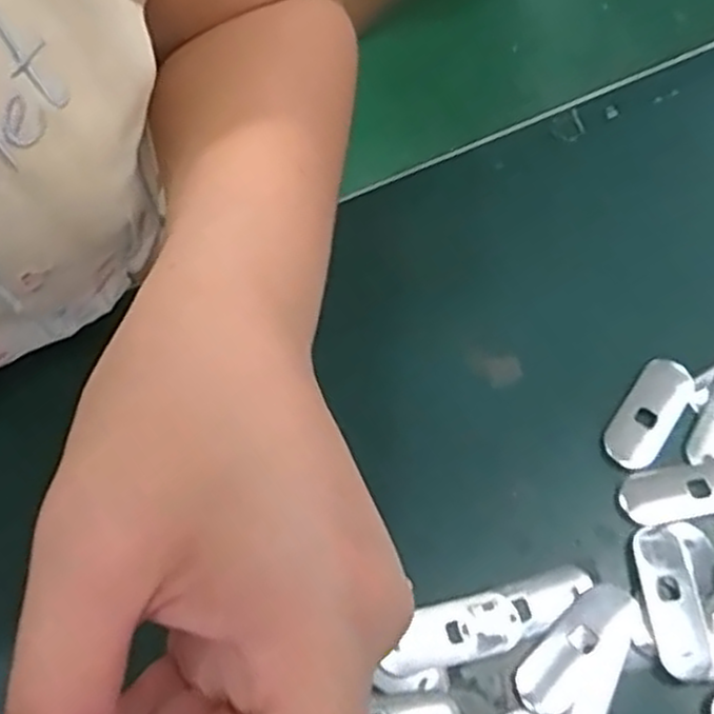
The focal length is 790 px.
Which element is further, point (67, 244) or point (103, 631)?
point (67, 244)

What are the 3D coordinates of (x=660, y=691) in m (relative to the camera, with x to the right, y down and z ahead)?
(0.099, 0.110, 0.276)

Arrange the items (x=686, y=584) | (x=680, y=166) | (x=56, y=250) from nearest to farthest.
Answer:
1. (x=56, y=250)
2. (x=686, y=584)
3. (x=680, y=166)

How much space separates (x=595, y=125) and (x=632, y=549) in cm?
20.2

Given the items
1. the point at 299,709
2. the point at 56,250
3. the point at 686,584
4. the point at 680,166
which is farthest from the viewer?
the point at 680,166

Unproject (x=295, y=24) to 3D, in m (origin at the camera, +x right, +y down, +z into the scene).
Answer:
(-0.023, -0.124, 0.287)

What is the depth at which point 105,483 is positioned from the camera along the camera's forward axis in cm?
13.3

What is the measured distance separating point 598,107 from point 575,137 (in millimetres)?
21

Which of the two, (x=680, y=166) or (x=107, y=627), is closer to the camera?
(x=107, y=627)

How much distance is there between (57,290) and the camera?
0.819ft

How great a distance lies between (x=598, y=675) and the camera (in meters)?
0.27

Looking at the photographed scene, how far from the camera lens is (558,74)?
4.323ft

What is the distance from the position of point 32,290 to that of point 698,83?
33.2 cm

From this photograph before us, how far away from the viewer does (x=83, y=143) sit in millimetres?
217

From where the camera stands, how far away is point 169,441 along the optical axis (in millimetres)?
138

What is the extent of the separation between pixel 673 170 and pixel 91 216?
0.910 feet

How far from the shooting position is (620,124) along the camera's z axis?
1.270 feet

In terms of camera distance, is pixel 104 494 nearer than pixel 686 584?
Yes

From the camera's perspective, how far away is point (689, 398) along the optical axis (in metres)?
0.32

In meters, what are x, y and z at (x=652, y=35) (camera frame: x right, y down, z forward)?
(0.495, -0.545, 1.351)

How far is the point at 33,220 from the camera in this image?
0.708 ft

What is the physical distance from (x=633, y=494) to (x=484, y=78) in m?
1.17

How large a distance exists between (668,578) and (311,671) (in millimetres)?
207
